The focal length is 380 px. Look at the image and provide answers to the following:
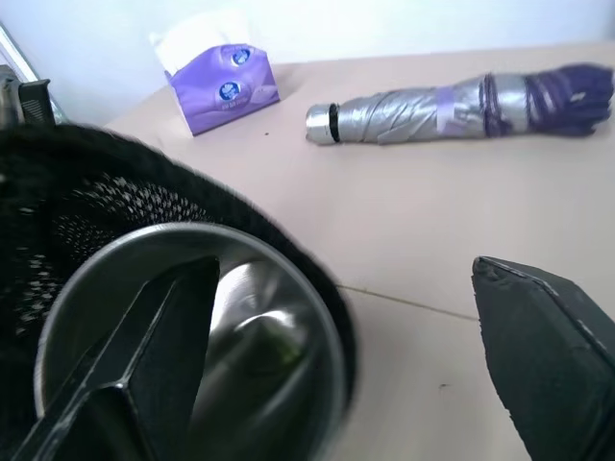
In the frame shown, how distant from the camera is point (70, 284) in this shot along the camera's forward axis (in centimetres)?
9.9

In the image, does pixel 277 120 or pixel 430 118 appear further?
pixel 277 120

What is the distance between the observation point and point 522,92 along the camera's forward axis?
11.12 inches

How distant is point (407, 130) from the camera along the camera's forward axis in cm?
32.5

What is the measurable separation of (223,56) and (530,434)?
42.7 centimetres

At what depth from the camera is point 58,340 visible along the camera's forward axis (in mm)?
97

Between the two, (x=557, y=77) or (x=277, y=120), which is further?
(x=277, y=120)

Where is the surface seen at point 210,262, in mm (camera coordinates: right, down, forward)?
(-23, 8, 94)

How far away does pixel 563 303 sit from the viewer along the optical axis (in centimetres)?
6.7

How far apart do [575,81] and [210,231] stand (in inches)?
11.81

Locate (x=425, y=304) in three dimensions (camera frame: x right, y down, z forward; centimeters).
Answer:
(6.8, 4.1, 20.9)

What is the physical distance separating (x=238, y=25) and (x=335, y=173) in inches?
8.51

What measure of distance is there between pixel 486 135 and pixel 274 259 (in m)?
0.284

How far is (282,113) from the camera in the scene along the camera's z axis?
45.2 centimetres

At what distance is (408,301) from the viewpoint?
214 mm

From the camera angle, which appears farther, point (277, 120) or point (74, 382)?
point (277, 120)

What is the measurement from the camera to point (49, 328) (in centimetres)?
9.7
